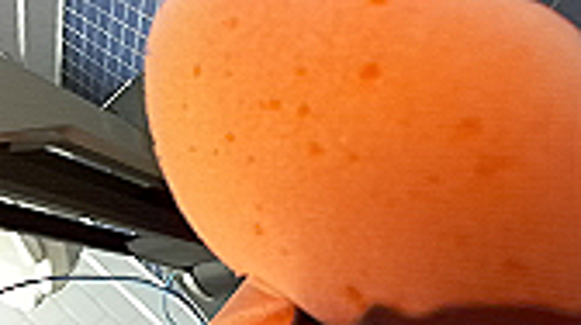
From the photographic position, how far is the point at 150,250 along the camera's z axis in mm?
309

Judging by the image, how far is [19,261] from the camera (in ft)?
1.702

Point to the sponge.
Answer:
(371,146)
